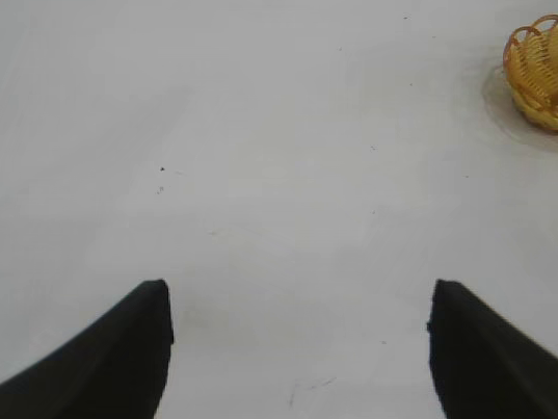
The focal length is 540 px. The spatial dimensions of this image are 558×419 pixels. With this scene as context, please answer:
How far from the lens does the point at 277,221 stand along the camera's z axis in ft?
1.322

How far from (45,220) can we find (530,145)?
388 mm

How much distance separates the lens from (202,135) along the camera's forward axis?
0.451 meters

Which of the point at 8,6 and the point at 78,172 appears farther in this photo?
the point at 8,6

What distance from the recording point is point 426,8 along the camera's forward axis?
0.540 m

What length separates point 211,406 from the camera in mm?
332

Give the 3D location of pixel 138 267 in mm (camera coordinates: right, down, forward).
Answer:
(-98, 41, 385)

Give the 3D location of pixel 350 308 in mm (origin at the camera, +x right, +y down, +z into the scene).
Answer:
(49, 67, 363)

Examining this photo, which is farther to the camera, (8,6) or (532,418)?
(8,6)

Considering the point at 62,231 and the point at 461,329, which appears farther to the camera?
the point at 62,231

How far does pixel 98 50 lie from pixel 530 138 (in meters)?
0.398

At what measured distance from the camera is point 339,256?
386 millimetres

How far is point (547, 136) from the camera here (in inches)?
17.44

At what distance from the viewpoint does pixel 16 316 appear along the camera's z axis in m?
0.367

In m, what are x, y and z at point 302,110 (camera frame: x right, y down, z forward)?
(0.021, -0.086, 0.465)

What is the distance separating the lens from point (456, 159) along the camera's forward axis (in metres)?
0.432

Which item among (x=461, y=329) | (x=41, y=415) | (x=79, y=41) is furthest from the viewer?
(x=79, y=41)

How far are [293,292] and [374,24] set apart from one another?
30.1 centimetres

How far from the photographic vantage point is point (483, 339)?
9.3 centimetres

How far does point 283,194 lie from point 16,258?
196mm

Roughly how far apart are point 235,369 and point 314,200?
0.458 feet

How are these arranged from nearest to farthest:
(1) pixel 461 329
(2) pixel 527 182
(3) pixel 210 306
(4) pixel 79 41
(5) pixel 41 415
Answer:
(5) pixel 41 415
(1) pixel 461 329
(3) pixel 210 306
(2) pixel 527 182
(4) pixel 79 41

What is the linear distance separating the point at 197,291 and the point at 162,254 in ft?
0.133
